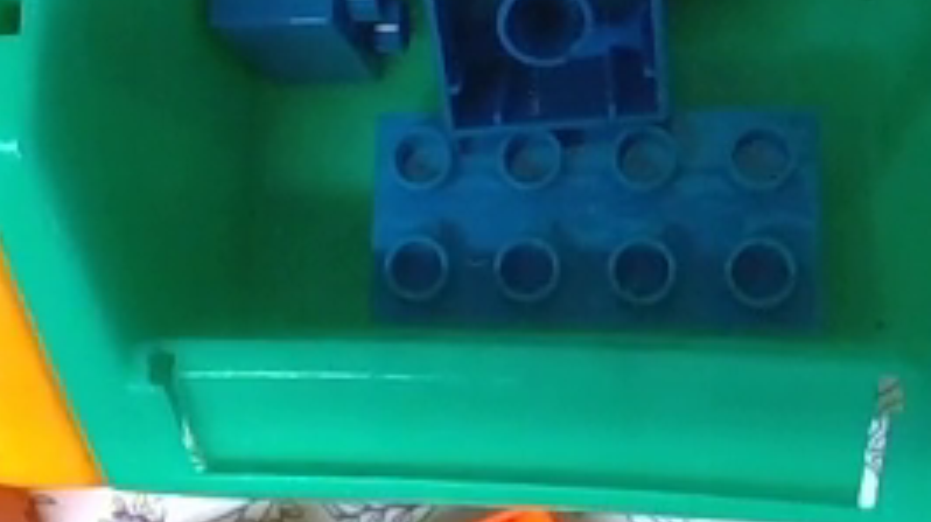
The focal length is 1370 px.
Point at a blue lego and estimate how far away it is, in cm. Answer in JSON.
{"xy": [642, 225], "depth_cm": 19.4}
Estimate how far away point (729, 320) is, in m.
0.189
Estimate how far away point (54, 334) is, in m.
0.176
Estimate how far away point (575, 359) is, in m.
0.169
